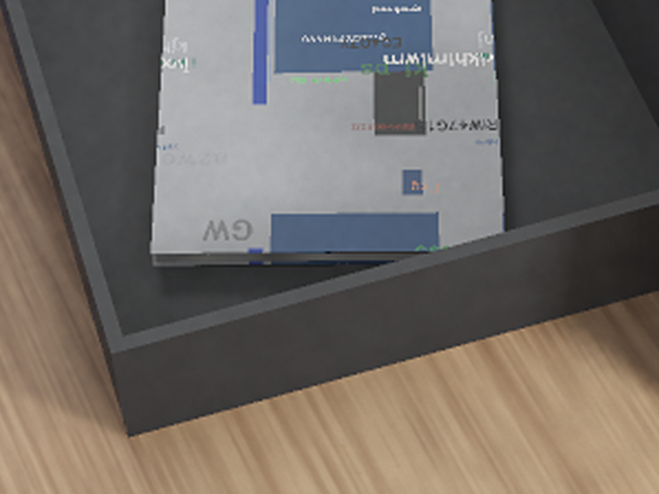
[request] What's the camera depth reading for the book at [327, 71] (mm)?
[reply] 1003 mm
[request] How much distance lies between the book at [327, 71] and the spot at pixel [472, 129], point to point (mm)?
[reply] 80 mm
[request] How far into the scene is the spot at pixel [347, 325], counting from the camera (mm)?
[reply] 882 mm
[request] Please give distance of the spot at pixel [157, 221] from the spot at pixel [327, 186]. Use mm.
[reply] 84 mm
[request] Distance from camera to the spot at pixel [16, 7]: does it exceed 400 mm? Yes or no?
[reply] yes
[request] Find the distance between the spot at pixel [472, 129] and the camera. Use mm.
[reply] 981 mm
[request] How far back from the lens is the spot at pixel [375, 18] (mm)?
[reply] 1021 mm
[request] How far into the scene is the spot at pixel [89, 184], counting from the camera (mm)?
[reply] 980 mm
